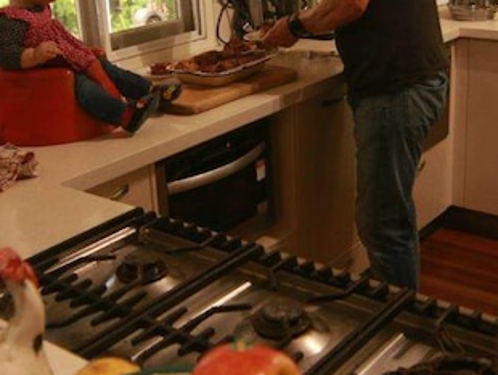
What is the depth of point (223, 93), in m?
2.215
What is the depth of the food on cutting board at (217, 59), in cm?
238.9
